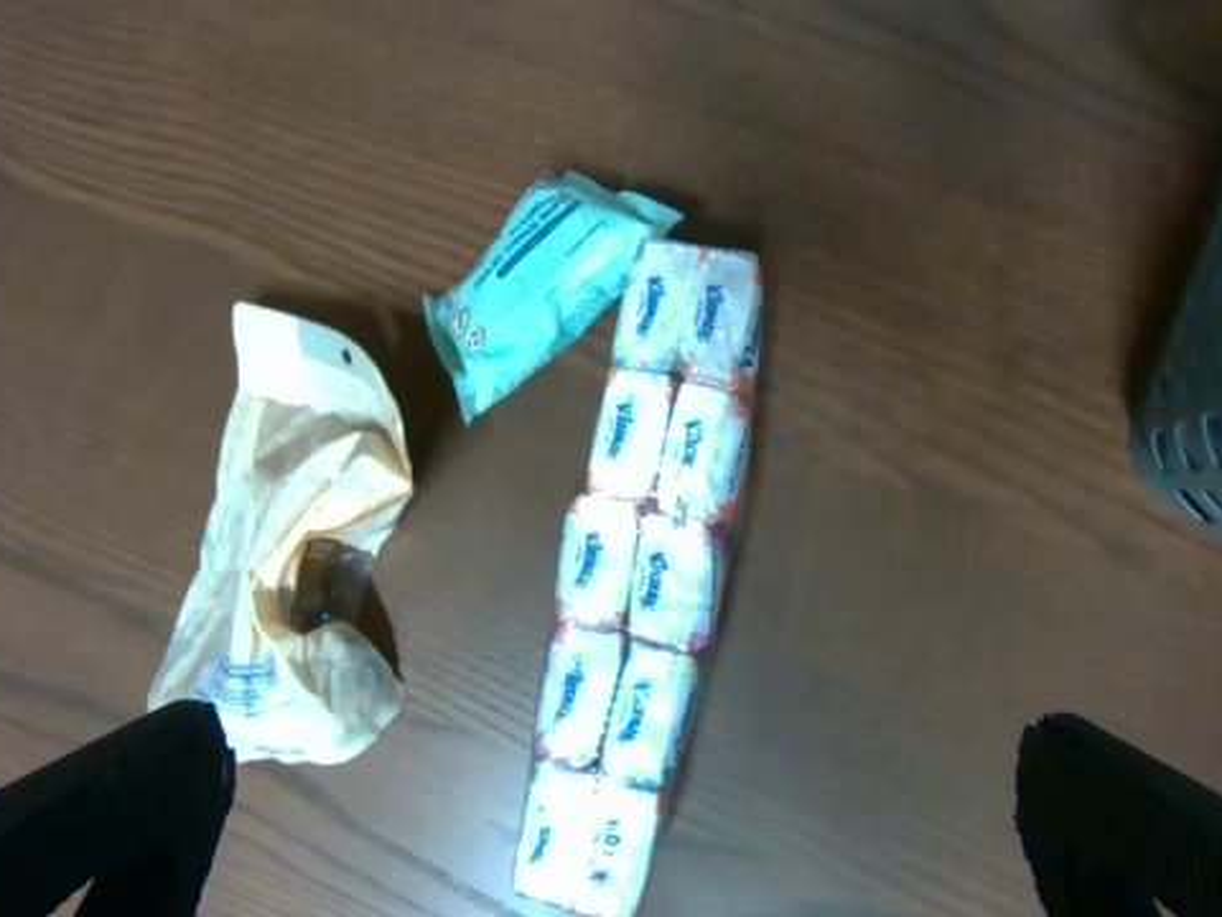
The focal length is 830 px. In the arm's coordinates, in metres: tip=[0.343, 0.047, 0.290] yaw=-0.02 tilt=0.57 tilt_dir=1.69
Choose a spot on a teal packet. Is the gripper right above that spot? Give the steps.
Teal packet: at (546, 284)
Going straight down, the gripper lands at: (668, 605)
Error right in the picture ≈ -0.056 m
Error up in the picture ≈ 0.139 m
Picture right, in the arm's axes = (cos(yaw), sin(yaw)) = (cos(-0.02), sin(-0.02)) = (1.000, -0.020)
Picture up, in the arm's axes = (-sin(yaw), cos(yaw)) = (0.020, 1.000)
Move = error right · picture right + error up · picture up = -0.056 · (1.000, -0.020) + 0.139 · (0.020, 1.000) = (-0.053, 0.140) m
Target = tip + move = (0.343, 0.047) + (-0.053, 0.140) = (0.290, 0.187) m
Distance to move = √((-0.053)² + 0.140²) = 0.150 m
Lined up (within 0.02 m)? 0.150 ≥ 0.02, so no
